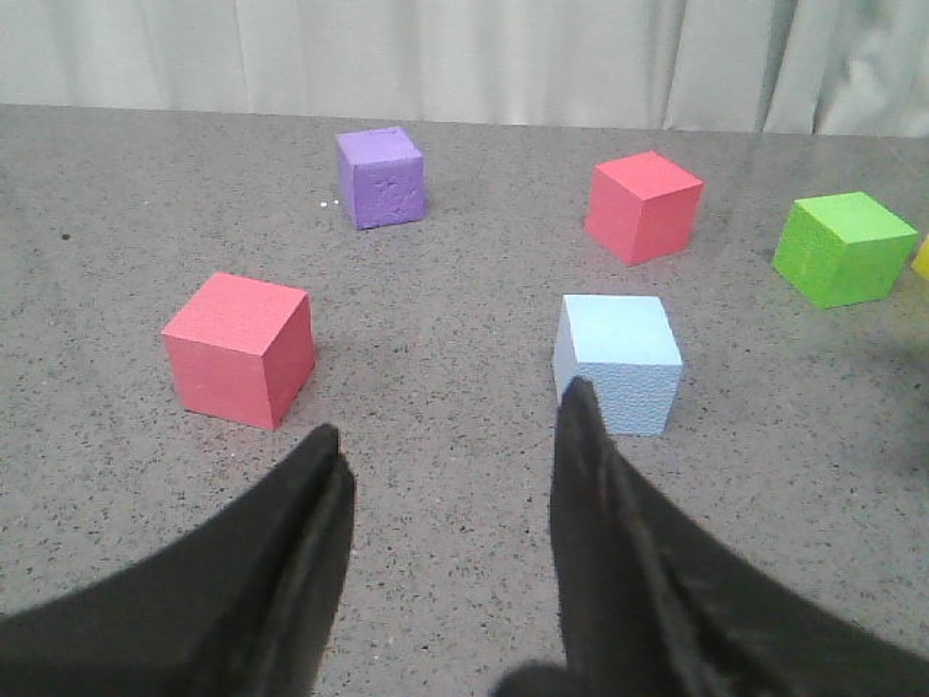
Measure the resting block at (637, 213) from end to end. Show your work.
Actual span ≈ 9.6 cm
Opposite edges: (625, 261), (655, 152)
Span in pixels = √((655 − 625)² + (261 − 152)²) = 113 px
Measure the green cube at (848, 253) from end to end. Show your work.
Actual span ≈ 8.7 cm
Opposite edges: (787, 222), (895, 278)
Span in pixels = √((895 − 787)² + (278 − 222)²) = 122 px
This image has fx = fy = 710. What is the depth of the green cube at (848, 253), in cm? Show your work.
Distance = focal length × actual span ÷ span in pixels = 710 × 8.7 ÷ 122 = 50.6 cm
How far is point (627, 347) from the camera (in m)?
0.400
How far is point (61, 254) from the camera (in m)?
0.554
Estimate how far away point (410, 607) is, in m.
0.340
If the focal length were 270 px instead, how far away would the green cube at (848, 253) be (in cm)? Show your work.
Distance = focal length × actual span ÷ span in pixels = 270 × 8.7 ÷ 122 = 19.3 cm
